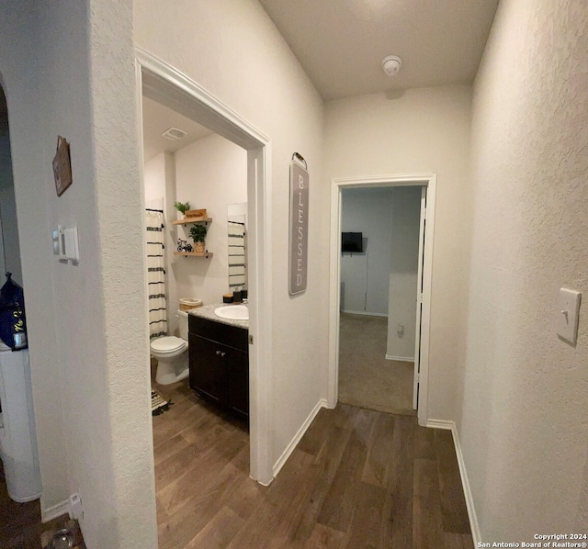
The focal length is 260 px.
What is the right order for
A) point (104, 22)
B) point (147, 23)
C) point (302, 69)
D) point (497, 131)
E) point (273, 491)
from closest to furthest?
point (104, 22) → point (147, 23) → point (497, 131) → point (273, 491) → point (302, 69)

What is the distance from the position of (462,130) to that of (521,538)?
2313 millimetres

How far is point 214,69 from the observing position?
3.62ft

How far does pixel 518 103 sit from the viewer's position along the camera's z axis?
99cm

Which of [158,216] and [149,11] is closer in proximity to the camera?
[149,11]

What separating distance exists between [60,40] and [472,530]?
2.64 metres

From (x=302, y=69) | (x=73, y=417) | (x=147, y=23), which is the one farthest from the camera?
(x=302, y=69)

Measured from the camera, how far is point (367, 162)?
2.18 m

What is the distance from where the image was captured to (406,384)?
2.82 metres

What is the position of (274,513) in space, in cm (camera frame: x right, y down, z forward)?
(-11, 130, 141)

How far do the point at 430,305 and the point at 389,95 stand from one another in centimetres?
173

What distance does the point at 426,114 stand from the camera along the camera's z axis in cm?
203

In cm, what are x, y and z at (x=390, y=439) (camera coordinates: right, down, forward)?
(75, 127, 201)

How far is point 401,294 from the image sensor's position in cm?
341

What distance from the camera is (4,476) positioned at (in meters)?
1.66

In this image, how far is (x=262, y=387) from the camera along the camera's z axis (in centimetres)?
155

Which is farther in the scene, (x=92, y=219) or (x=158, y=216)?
(x=158, y=216)

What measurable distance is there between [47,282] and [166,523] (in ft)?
4.50

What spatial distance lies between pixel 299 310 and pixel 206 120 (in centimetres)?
130

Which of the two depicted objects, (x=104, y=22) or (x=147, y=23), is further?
(x=147, y=23)

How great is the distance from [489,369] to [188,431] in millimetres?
2075

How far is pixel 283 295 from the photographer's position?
5.56 ft

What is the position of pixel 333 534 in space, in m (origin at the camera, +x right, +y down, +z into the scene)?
(0.20, 1.30, 1.30)
